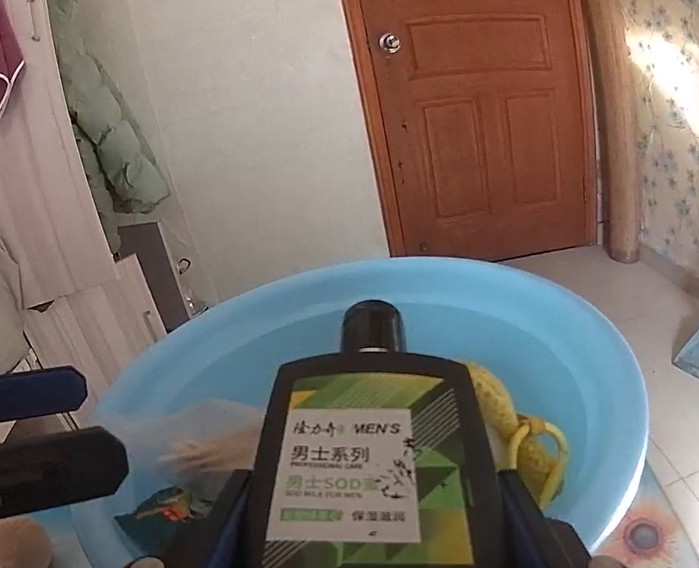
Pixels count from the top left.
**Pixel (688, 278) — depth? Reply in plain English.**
128 centimetres.

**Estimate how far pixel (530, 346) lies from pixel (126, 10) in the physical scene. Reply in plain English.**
Somewhere around 163 centimetres.

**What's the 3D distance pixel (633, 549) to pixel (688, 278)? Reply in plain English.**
152 centimetres or so.

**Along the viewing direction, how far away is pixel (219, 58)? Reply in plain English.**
Maybe 136 centimetres.

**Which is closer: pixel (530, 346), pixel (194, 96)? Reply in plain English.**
Going with pixel (530, 346).

